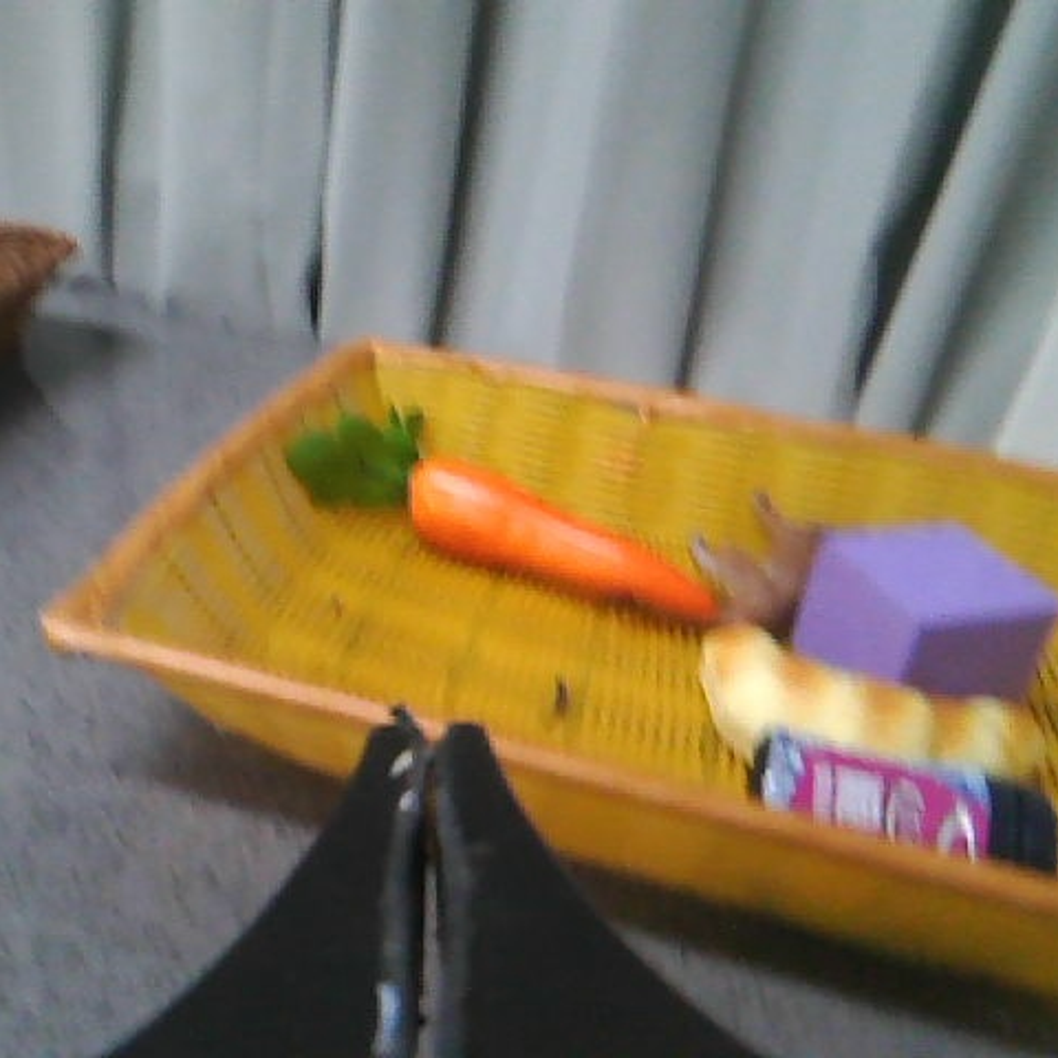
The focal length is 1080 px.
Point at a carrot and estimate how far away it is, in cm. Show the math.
Pixel: (470, 512)
Opposite edges: (309, 434), (715, 600)
Span in the image = √((715 − 309)² + (600 − 434)²) = 439 px
Actual span ≈ 18.4 cm
Depth = focal length × actual span ÷ span in the image = 1080 × 18.4 ÷ 439 = 45.3 cm
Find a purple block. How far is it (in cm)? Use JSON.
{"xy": [920, 607], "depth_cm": 37.4}
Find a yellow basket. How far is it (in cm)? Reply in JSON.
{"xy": [294, 618], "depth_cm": 42.3}
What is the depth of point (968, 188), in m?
0.578
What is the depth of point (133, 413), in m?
0.591
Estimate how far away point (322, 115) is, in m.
0.652
